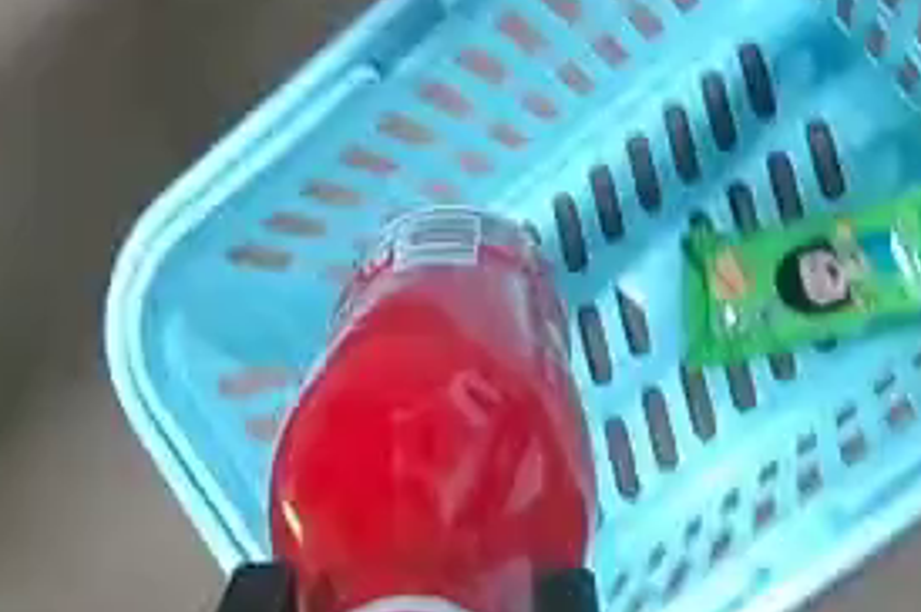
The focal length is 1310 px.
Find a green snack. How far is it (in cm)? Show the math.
Position in the image: (774, 290)
Opposite edges: (819, 216), (843, 338)
Span in pixels = sqrt((843 - 819)^2 + (338 - 216)^2) = 124 px
Physical span: about 5.1 cm
Depth = focal length * physical span / span in pixels = 1310 * 5.1 / 124 = 53.9 cm
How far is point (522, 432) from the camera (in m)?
0.179
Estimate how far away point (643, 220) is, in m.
0.595
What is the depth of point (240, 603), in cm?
13.7
